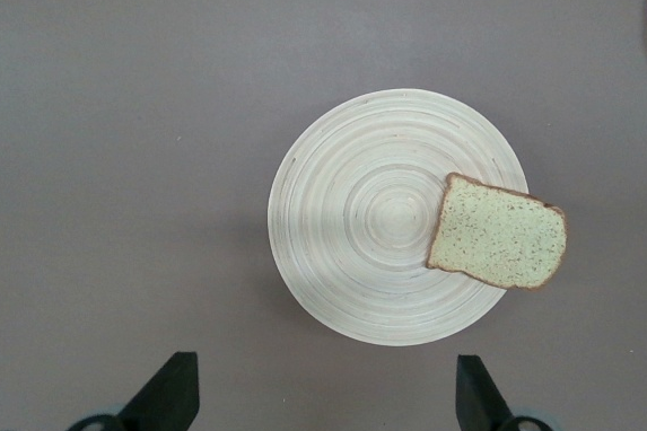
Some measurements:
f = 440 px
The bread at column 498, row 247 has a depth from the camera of 49.3 centimeters.
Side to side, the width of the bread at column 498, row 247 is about 14.0 centimeters.
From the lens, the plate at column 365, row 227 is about 52.6 centimeters away.
